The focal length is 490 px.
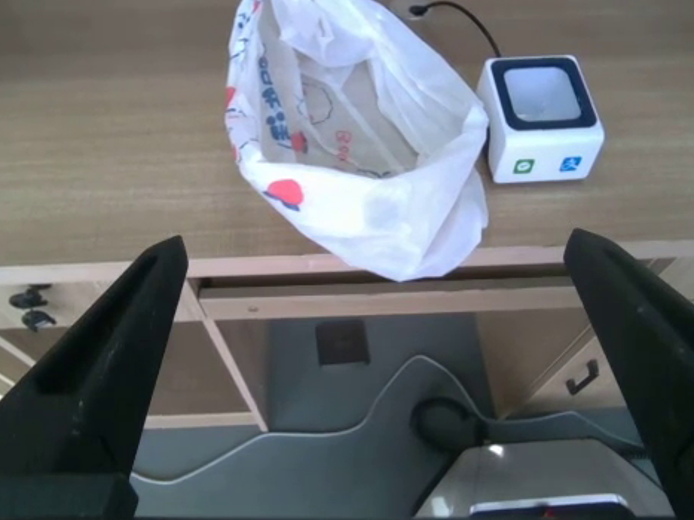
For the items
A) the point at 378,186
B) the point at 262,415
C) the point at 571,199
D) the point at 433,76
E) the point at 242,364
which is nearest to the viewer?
the point at 378,186

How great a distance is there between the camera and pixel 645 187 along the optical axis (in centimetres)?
49.6

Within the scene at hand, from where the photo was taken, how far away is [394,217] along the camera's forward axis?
37.6cm

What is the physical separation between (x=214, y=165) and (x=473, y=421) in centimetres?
82.0

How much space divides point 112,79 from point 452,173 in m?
0.419

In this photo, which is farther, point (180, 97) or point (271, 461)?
point (271, 461)

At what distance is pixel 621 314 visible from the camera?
0.351 feet

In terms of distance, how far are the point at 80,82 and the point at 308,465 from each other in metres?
0.800

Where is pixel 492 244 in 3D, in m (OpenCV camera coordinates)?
(0.130, -0.013, 0.449)

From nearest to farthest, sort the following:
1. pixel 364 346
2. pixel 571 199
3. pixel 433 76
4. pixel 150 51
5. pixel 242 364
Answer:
pixel 571 199 < pixel 433 76 < pixel 150 51 < pixel 242 364 < pixel 364 346

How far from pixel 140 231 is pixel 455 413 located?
831 millimetres

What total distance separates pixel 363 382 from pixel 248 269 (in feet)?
2.346

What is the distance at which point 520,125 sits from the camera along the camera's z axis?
0.456 m

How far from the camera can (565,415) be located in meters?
1.082

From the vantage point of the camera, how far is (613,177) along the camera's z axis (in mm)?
503

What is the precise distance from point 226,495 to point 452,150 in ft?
2.773

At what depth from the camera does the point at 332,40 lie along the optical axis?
56.0 cm

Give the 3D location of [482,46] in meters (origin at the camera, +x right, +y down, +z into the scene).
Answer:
(0.168, -0.265, 0.627)

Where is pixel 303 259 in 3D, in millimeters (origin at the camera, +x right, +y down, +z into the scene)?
(-39, 0, 442)

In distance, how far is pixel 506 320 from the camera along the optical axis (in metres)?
0.983

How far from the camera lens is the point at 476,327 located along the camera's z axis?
1183mm

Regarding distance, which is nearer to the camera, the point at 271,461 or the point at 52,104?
the point at 52,104

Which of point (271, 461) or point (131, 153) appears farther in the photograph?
point (271, 461)
